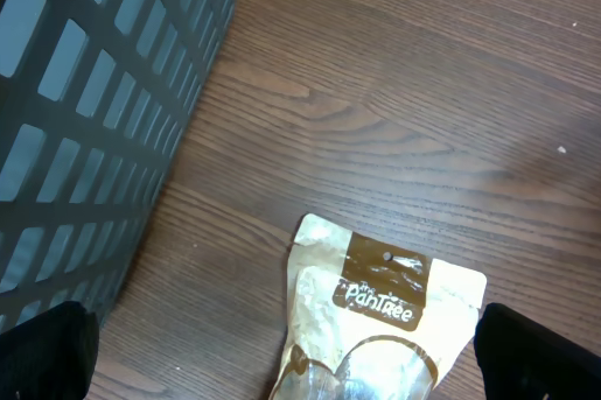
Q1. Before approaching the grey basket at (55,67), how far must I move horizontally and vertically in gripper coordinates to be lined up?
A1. Move the gripper 7.1 centimeters left and 5.5 centimeters up.

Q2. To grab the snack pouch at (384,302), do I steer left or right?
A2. I'd say right.

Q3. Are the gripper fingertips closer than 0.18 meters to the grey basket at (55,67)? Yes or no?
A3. yes

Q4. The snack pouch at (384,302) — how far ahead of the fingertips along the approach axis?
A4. 16.0 centimeters forward.

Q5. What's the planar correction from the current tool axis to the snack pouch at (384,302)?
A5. The in-plane displacement from the gripper axis to the snack pouch at (384,302) amounts to 8.8 centimeters right and 13.9 centimeters down.

